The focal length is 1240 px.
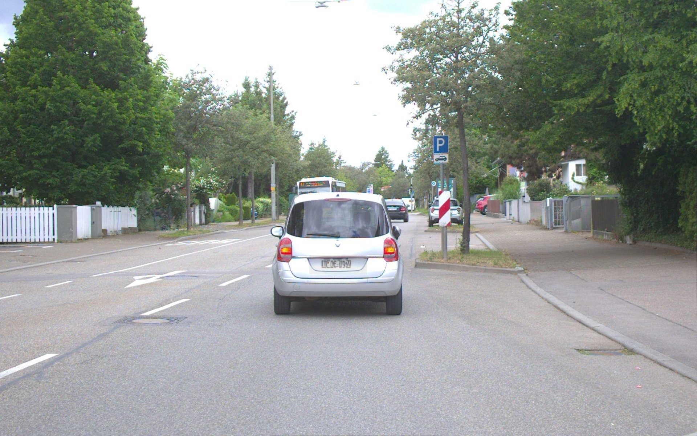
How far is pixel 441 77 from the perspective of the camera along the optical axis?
84.4 ft

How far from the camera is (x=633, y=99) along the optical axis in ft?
78.0

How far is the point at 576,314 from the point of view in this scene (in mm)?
16250

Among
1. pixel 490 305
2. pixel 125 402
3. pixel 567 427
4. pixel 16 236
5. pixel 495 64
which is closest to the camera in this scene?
pixel 567 427

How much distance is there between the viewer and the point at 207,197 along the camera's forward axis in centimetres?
7300

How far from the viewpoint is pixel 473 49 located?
88.5ft

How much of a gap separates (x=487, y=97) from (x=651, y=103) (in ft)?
14.0

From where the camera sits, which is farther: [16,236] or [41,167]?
[41,167]

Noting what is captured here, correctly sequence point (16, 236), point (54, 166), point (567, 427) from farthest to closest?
point (54, 166), point (16, 236), point (567, 427)

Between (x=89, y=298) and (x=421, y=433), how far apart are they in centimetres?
1235

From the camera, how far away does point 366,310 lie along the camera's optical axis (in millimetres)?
16860

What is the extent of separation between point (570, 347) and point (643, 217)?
19065 millimetres

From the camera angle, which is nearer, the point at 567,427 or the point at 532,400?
the point at 567,427

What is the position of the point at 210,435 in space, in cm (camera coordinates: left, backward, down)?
(90, -825, 146)

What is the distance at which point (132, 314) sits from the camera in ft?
53.5

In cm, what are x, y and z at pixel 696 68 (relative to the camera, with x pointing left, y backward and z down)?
(-663, -2358, -273)

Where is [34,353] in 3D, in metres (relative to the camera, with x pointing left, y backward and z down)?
(3.13, -12.51, 1.40)

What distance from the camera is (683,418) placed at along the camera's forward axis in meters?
8.80

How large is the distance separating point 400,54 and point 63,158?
22984 mm

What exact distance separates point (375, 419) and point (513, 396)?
5.07 ft

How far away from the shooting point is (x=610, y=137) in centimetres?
2671

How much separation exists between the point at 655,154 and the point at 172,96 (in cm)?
2884
